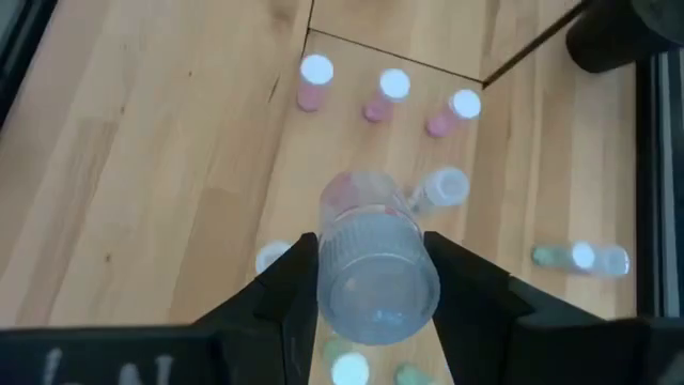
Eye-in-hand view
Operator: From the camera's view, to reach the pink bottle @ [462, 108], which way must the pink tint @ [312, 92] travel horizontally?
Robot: right
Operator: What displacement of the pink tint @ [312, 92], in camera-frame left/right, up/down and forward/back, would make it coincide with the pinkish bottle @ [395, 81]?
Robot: right: 3 inches, up: 0 inches, back: 0 inches
